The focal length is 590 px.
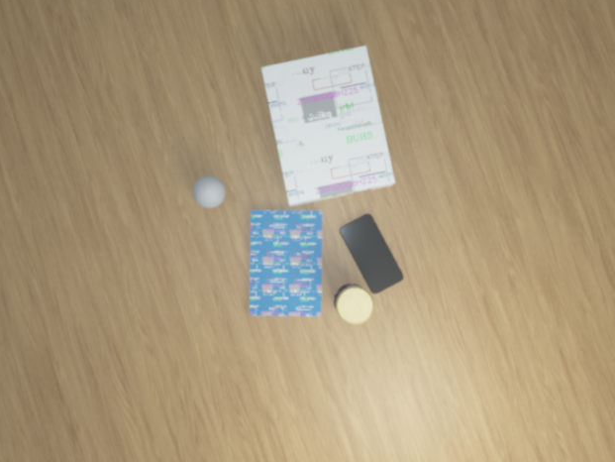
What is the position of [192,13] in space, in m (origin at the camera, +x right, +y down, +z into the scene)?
(-0.247, -0.467, 1.254)

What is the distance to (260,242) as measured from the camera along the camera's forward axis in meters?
1.221

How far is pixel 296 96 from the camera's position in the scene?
3.907 ft

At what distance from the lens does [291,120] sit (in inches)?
46.81

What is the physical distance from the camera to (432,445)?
3.987 ft

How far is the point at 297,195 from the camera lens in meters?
1.183

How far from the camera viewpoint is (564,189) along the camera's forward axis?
1.234 metres

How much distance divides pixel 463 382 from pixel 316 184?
1.669ft

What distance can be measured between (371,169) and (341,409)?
1.641 ft

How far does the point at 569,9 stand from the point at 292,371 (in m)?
0.961

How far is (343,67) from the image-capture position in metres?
1.193

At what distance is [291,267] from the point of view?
1219mm

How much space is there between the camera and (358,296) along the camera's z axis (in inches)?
44.03

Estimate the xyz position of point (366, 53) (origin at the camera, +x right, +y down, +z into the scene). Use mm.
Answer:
(120, -361, 1194)

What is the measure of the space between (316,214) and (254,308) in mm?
234

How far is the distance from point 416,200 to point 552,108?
13.59 inches

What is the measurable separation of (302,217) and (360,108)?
252 millimetres

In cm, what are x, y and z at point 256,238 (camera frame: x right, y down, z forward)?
(-10.6, 1.6, 122.1)
